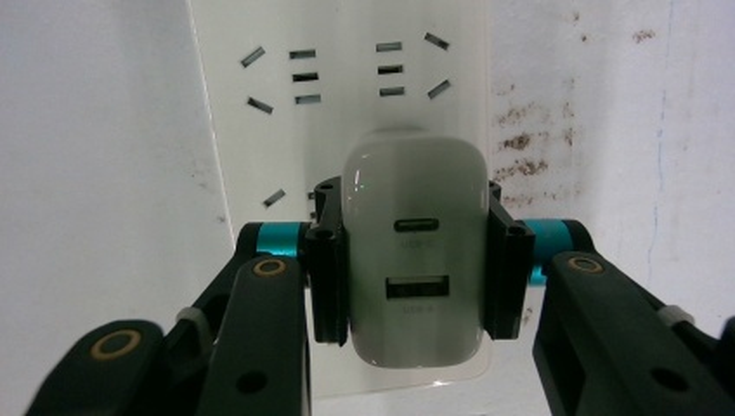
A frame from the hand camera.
> To grasp the white USB charger at 415,248, what opening width is needed? Tell me briefly.
The white USB charger at 415,248: about 3.1 cm.
> From the image, estimate how long the white USB charger at 415,248 really is. Tell me briefly.
Looks like 5.5 cm.
> Which one's nearer, the power strip at 285,104 or the white USB charger at 415,248? Answer in a sentence.
That would be the white USB charger.
